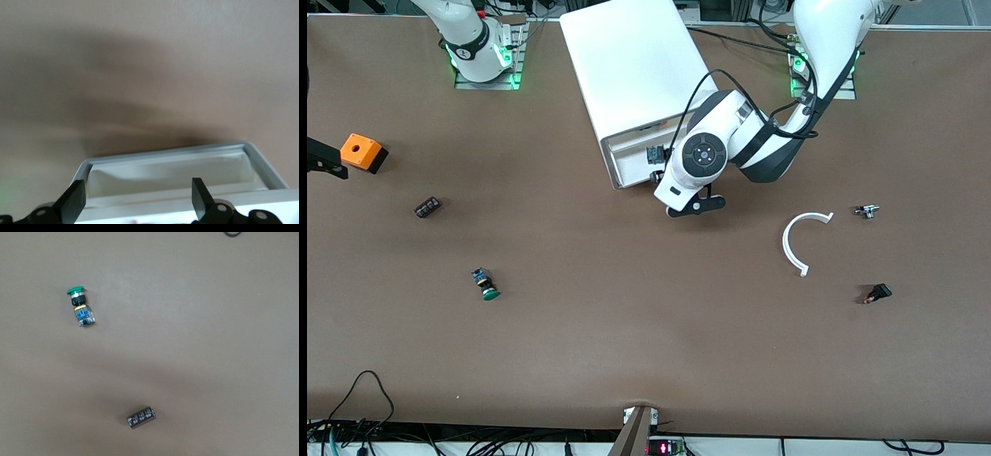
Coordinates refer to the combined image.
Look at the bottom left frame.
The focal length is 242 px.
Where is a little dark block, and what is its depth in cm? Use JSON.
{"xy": [142, 417], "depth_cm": 55.3}
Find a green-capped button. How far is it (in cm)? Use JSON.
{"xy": [79, 306], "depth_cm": 49.2}
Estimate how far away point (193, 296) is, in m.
0.509
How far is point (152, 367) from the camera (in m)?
0.548
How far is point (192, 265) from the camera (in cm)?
49.6
